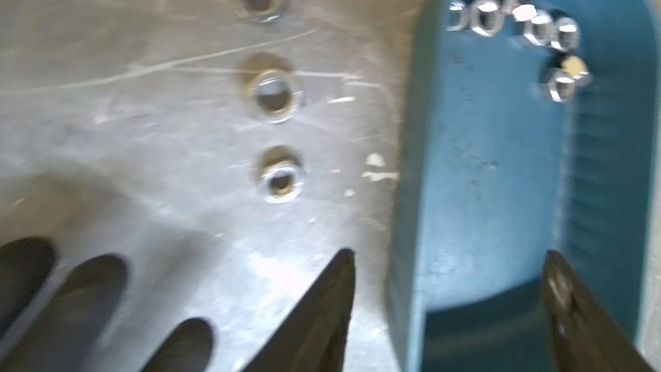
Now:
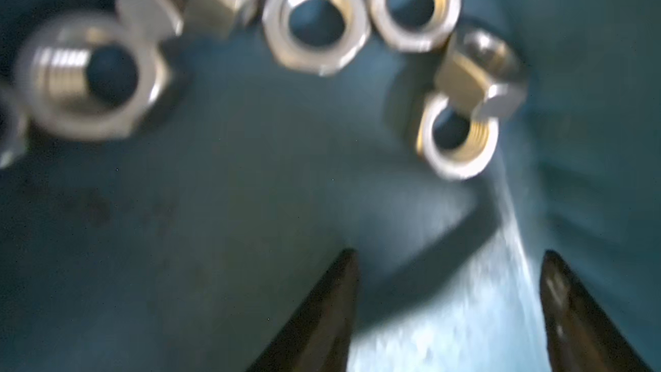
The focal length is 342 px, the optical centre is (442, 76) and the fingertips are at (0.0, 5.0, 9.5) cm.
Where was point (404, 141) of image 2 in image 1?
[542, 82]
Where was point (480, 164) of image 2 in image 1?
[564, 100]
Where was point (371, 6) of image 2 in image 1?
[553, 31]
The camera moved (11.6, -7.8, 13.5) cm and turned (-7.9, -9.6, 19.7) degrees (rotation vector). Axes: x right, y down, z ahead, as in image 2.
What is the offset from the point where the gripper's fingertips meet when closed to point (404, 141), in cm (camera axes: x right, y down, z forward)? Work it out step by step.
Same point in image 1: (542, 82)
Lens distortion: small
Corrected for the turn = (542, 82) rotated by (7.9, 9.6, -19.7) degrees = (596, -13)
Disparity in x = 596 - 404 = 192 px
Pixels from centre = 596 - 442 = 154 px
Depth = (focal length * move right - pixels from centre * move ahead) / disparity = (342 * 11.6 - 154 * 13.5) / 192 = (3967.2 - 2079) / 192 = 1888.2 / 192 = 9.8 cm
Right of the camera = (x - centre x) * depth / focal length = (404 - 442) * 9.8 / 342 = -1.1 cm
Down from the camera = (y - centre y) * depth / focal length = (141 - 76) * 9.8 / 342 = 1.9 cm
Offset = (right, down, depth) - fingertips = (-1.1, 1.9, 9.8) - (0.0, 5.0, 9.5) = (-1.1, -3.1, 0.3) cm
Between the fingers? no
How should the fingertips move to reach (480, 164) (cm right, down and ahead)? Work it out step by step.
Same point in image 1: (564, 100)
Lens distortion: small
Corrected for the turn = (564, 100) rotated by (7.9, 9.6, -19.7) degrees = (626, -3)
Disparity in y = -3 - 164 = -167 px
Pixels from centre = -3 - 76 = -79 px
Depth = (focal length * move down - pixels from centre * move ahead) / disparity = (342 * (-7.8) - (-79) * 13.5) / (-167) = (-2667.6 - (-1066.5)) / (-167) = -1601.1 / (-167) = 9.6 cm
Right of the camera ≈ 1.1 cm
Down from the camera ≈ 2.3 cm
Offset = (right, down, depth) - fingertips = (1.1, 2.3, 9.6) - (0.0, 5.0, 9.5) = (1.1, -2.7, 0.1) cm
Between the fingers? no
